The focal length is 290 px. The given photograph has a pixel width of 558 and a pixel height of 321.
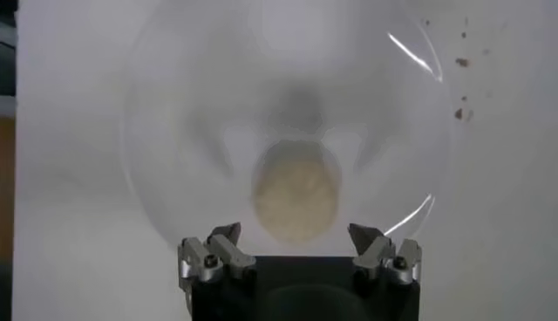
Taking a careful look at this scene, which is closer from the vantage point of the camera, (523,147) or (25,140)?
(25,140)

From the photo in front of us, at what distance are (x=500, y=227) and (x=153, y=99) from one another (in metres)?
0.382

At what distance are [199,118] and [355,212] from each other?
17.9 centimetres

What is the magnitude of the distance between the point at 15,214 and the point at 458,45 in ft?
1.521

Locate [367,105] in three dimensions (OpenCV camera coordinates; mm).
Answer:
(86, -57, 287)

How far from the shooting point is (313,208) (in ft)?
0.934

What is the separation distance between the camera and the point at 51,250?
0.262 metres

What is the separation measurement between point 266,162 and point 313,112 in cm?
6.8

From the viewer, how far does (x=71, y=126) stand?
10.23 inches

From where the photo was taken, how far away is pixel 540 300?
0.317 metres

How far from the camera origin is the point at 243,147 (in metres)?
0.274

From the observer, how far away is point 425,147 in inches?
11.52

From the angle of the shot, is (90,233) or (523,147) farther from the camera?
(523,147)

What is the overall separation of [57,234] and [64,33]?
0.183 m

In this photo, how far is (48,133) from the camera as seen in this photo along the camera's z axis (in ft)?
0.847

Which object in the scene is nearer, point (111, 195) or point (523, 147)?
point (111, 195)

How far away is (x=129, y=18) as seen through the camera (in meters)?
0.262

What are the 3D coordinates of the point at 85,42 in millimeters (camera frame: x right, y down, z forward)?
(-180, -109, 259)

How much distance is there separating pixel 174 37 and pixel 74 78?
100mm

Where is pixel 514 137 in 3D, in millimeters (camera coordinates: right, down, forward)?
(253, -26, 308)

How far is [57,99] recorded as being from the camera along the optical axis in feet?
0.846
